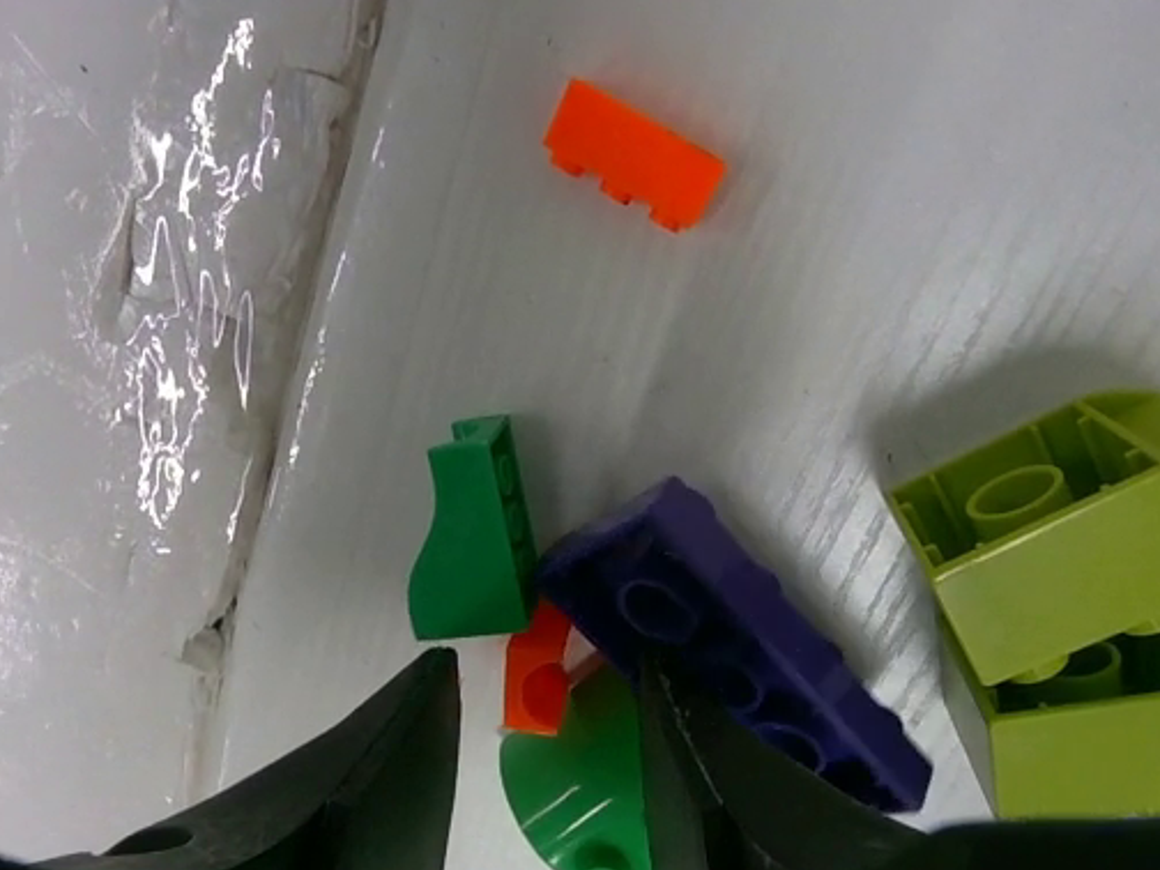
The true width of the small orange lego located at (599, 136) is 11 millimeters.
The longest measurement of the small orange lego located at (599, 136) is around 24 millimeters.
